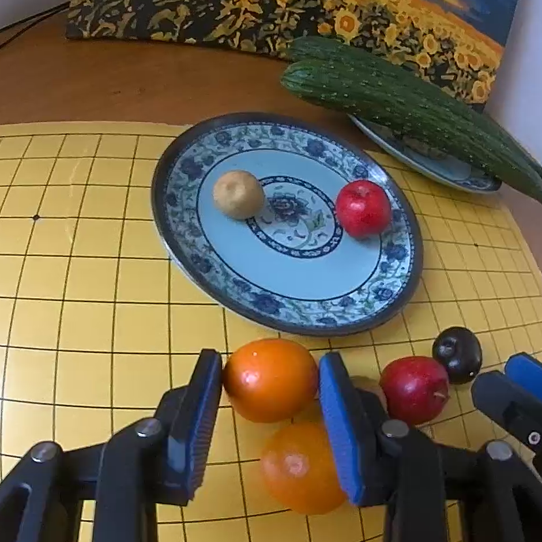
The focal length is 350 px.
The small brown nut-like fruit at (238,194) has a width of 2.4cm.
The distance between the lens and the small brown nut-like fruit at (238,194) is 15.8cm.
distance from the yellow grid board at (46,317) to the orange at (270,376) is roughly 9.5cm
